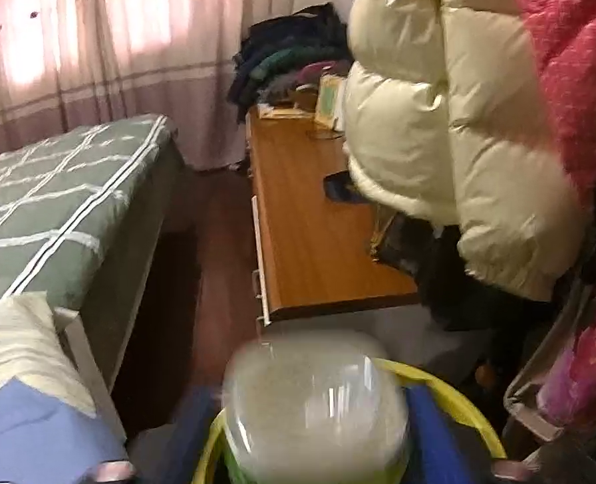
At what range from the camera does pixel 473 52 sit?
0.24 metres

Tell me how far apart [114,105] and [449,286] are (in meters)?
2.87

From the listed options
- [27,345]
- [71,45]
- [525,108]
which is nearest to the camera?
[525,108]

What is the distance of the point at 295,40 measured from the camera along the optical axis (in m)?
2.15

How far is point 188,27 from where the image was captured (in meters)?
2.48

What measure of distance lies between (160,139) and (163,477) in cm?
189.1

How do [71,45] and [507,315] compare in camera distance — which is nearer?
[507,315]

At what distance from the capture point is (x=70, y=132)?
78.33 inches

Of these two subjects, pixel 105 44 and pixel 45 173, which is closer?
pixel 45 173

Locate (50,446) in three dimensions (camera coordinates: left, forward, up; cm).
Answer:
(17.0, 21.5, -13.3)

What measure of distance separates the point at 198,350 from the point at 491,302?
129.2 cm

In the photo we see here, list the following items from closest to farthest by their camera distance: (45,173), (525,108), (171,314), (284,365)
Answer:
(284,365) → (525,108) → (45,173) → (171,314)

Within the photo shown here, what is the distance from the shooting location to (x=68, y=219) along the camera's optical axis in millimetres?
958

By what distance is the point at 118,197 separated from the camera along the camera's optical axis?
1160 mm

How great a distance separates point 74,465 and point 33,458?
0.04m

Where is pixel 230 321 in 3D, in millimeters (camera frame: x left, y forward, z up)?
(278, 1642, -323)

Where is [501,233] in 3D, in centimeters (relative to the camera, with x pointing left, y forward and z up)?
(-14.3, 26.4, 0.9)

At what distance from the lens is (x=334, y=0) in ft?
8.12

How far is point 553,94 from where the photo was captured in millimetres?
189

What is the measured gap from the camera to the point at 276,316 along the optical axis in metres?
0.62

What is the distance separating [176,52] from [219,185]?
3.331 ft

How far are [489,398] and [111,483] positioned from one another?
0.56 m

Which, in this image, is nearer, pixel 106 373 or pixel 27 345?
pixel 27 345
